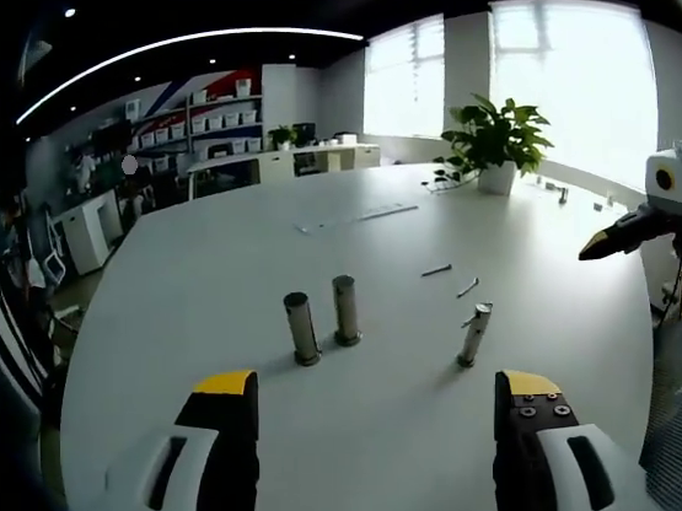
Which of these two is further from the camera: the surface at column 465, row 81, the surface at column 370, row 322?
That's the surface at column 465, row 81.

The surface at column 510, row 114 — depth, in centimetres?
Roughly 68 centimeters from the viewpoint.

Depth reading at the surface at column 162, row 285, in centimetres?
I'd say 34 centimeters.

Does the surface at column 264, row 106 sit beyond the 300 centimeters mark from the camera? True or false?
true

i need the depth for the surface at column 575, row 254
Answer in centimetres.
36 centimeters or so.

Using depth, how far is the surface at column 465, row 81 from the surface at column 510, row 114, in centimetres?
approx 218 centimeters

